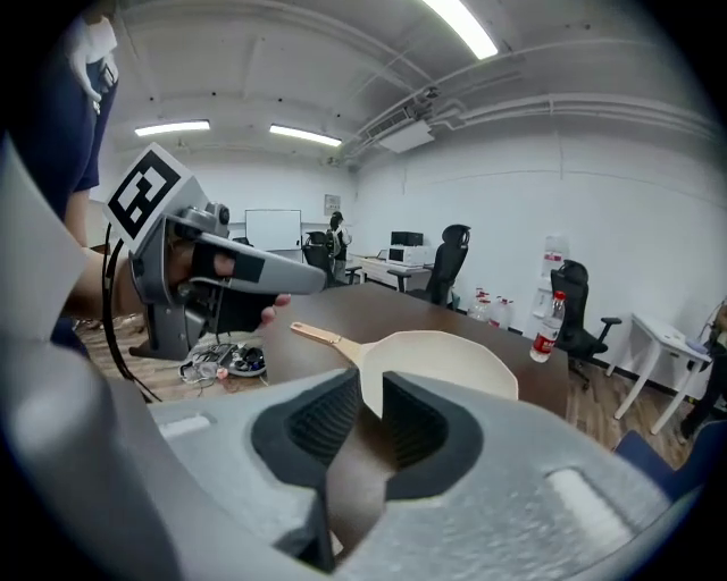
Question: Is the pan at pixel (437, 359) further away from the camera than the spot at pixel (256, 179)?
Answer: No.

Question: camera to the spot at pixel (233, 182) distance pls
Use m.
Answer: 2.79

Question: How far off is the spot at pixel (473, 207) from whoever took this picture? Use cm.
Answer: 223

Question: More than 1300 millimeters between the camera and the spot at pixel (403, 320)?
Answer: No.

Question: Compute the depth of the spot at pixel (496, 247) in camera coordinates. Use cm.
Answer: 201

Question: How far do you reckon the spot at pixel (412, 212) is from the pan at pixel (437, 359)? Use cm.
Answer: 321

